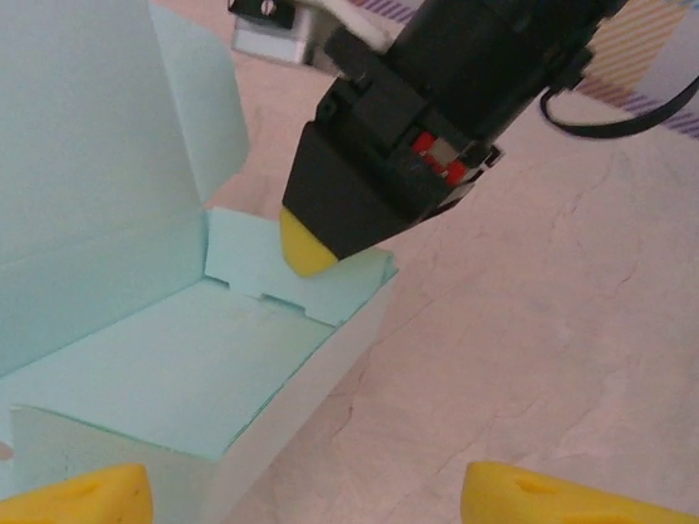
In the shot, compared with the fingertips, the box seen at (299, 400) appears higher.
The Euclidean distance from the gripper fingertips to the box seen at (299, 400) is 3 inches.
